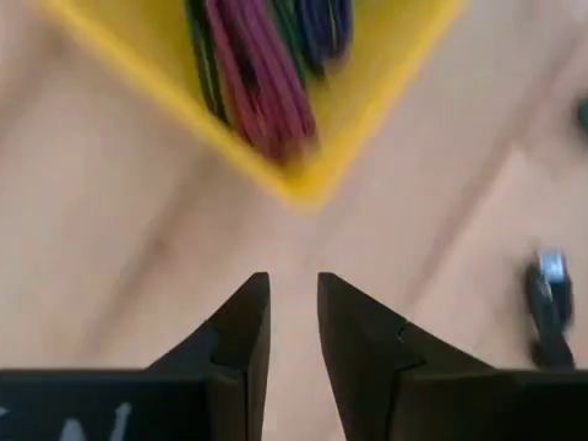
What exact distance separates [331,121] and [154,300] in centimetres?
11.0

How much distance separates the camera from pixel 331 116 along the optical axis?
0.153 meters

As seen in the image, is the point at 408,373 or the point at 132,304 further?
the point at 132,304

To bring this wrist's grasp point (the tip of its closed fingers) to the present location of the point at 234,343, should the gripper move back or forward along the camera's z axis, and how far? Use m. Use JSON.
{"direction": "back", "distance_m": 0.044}

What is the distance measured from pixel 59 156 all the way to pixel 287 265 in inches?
4.47

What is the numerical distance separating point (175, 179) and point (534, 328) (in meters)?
0.230

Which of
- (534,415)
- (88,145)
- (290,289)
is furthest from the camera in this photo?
(290,289)

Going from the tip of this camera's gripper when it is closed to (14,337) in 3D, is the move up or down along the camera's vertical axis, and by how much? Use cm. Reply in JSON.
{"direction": "down", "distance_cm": 3.0}

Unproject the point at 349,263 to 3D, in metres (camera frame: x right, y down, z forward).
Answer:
(0.028, 0.022, 0.208)

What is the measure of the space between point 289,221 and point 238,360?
0.449 ft

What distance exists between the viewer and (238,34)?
0.138 m

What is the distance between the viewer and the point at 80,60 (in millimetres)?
158

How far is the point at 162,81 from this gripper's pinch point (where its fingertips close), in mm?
75

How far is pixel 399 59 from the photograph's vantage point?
0.141 metres

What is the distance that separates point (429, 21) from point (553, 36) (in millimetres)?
143

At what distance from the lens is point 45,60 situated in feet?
0.506

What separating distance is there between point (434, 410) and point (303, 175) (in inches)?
4.08

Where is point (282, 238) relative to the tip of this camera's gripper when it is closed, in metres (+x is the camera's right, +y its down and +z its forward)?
(-0.007, -0.011, 0.085)

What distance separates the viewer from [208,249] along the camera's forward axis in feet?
0.601

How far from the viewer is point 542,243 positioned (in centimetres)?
24.9

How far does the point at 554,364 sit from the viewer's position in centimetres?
24.9

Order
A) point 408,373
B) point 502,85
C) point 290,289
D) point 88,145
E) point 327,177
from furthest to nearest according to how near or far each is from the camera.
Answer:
point 502,85
point 290,289
point 88,145
point 327,177
point 408,373

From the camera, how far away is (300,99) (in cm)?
14.2

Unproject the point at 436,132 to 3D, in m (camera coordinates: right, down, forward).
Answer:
(0.075, -0.047, 0.218)

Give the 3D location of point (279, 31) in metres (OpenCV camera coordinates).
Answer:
(-0.005, -0.070, 0.147)

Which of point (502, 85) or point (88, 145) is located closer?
point (88, 145)

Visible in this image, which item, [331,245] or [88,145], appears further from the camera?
[331,245]
